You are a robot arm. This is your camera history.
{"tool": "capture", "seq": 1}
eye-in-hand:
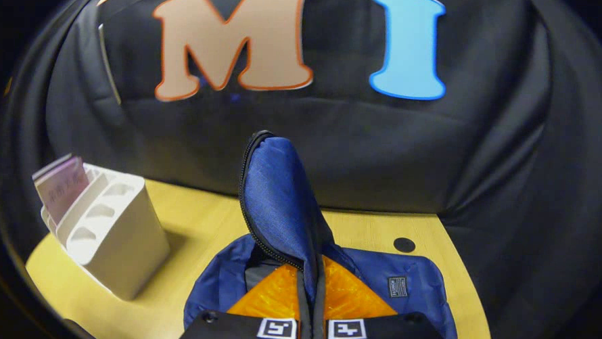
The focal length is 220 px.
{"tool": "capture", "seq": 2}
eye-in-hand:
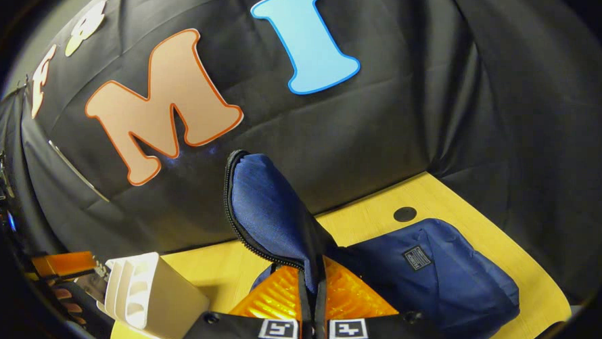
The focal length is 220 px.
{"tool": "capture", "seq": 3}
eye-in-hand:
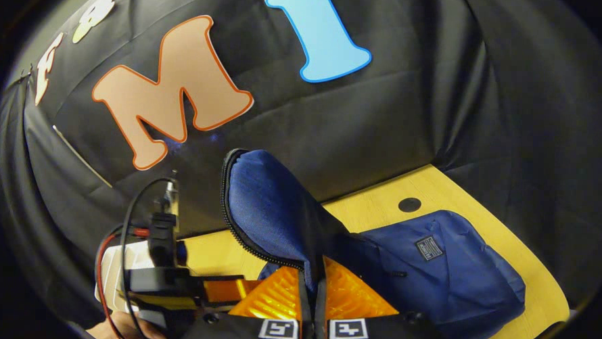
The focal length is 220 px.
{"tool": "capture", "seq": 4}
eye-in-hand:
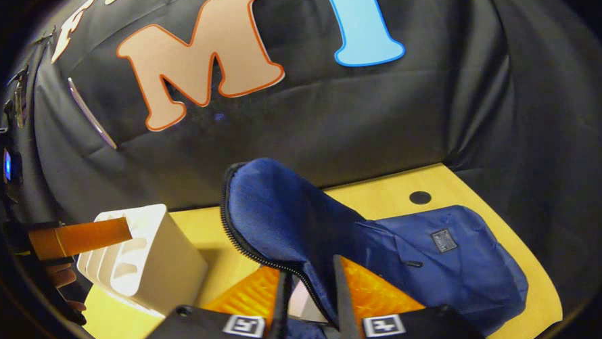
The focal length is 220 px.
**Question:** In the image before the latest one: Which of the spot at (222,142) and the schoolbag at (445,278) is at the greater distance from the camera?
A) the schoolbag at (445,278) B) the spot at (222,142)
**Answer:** B

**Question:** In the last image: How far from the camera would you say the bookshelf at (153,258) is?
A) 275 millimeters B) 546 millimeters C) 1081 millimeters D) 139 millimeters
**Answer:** A

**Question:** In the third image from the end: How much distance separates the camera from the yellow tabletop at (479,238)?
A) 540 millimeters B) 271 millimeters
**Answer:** B

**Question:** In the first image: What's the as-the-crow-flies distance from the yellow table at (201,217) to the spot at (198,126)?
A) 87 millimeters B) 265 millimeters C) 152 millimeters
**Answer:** B

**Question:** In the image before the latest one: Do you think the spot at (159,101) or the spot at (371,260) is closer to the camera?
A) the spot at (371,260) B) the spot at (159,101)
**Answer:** A

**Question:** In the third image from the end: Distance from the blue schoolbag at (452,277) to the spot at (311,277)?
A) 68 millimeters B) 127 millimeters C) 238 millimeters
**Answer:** C

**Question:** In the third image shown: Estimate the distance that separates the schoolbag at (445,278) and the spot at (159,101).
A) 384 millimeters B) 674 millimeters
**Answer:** B

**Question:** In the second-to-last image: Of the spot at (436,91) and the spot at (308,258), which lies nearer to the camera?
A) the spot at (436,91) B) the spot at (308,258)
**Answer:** B

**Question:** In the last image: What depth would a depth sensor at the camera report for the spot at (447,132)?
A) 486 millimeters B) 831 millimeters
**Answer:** A

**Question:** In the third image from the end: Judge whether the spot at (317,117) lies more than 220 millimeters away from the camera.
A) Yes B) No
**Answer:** A

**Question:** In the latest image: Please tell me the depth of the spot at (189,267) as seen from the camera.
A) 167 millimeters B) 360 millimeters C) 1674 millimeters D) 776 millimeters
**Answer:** B

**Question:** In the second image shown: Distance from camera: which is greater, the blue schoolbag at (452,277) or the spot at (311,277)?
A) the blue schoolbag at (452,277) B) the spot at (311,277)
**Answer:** A

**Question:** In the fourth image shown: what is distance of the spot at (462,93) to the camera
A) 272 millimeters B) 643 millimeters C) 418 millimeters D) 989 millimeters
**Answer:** C

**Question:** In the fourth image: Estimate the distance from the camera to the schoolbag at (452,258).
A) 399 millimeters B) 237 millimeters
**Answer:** B

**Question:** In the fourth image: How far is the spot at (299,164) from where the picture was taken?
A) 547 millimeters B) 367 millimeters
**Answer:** A

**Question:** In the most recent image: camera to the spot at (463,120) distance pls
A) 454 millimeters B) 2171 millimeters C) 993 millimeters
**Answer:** A

